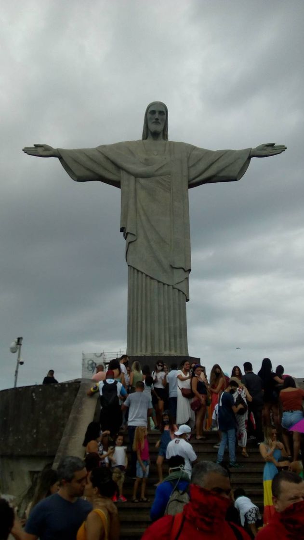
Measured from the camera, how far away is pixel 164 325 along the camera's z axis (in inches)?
540

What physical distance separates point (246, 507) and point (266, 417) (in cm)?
339

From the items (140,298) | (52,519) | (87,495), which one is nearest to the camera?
(52,519)

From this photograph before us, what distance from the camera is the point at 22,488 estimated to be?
10.0m

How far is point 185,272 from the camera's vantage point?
1417cm

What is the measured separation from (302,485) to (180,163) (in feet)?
40.7

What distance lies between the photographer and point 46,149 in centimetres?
1448

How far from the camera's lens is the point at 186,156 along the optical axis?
49.4 feet

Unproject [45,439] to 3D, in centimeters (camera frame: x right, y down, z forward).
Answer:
(-177, 282, 976)

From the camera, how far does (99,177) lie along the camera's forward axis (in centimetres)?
1498

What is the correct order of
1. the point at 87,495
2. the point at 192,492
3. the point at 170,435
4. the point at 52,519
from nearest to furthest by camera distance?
the point at 192,492, the point at 52,519, the point at 87,495, the point at 170,435

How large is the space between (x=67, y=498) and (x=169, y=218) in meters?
11.1

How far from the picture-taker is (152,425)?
1056cm

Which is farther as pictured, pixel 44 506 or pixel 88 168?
pixel 88 168

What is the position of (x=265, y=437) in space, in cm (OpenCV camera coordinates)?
(143, 211, 741)

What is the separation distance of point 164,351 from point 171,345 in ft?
0.78

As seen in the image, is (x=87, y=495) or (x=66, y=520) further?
(x=87, y=495)

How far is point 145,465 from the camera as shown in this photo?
7.69m

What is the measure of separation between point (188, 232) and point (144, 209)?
1.24m

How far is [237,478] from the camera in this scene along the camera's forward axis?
25.7ft

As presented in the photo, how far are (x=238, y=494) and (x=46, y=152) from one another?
33.6 ft

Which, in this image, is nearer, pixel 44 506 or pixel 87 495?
pixel 44 506

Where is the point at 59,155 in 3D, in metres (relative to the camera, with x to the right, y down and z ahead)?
(-2.32, -2.87, 14.70)
